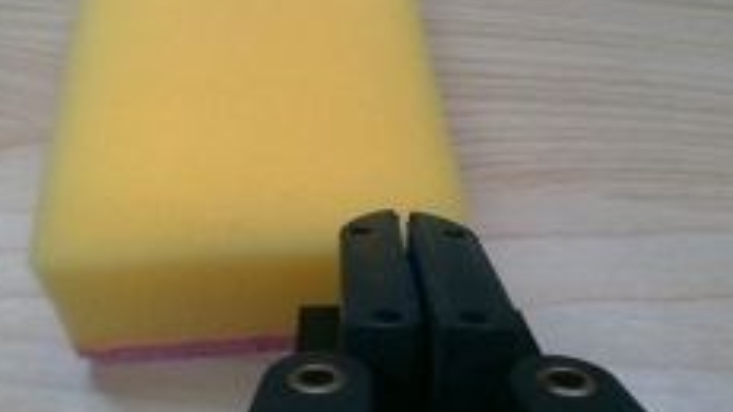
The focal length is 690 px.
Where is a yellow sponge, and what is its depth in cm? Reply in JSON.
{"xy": [249, 128], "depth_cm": 10.6}
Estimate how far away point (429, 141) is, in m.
0.108
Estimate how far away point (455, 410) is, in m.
0.077
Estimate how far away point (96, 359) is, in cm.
12.6
